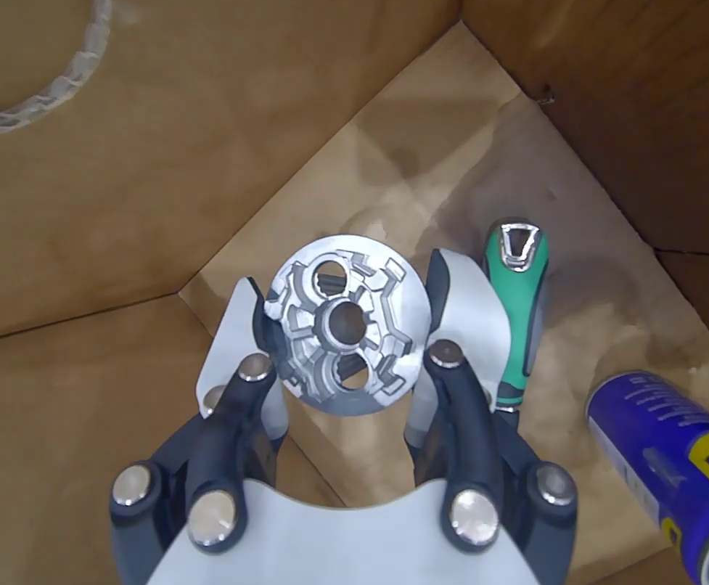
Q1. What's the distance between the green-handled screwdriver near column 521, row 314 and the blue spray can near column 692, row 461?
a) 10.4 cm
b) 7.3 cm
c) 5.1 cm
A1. b

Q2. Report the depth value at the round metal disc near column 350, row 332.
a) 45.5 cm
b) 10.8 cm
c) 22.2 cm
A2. b

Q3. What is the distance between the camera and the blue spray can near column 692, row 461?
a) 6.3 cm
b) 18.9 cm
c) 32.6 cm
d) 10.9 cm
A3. d

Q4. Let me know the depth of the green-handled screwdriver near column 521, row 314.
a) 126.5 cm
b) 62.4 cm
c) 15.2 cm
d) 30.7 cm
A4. c

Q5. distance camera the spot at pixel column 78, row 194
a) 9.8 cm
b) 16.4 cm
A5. a

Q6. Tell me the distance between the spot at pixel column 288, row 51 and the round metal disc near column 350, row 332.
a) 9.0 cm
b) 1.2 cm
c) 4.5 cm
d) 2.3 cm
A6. a

